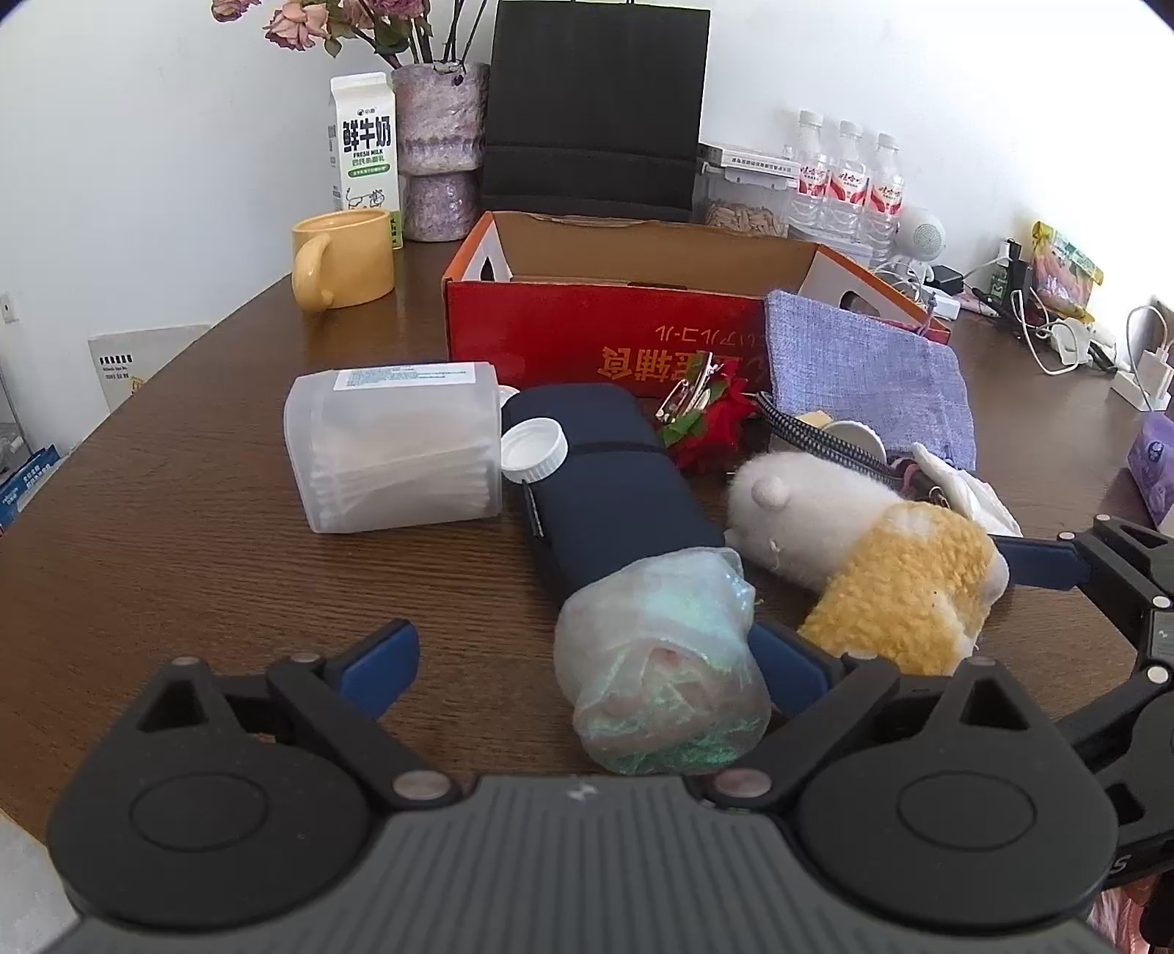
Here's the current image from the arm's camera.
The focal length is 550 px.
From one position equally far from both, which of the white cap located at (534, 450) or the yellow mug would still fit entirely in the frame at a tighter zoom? the white cap
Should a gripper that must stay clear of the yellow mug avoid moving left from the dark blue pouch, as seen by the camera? yes
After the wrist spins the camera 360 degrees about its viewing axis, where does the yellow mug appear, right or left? left
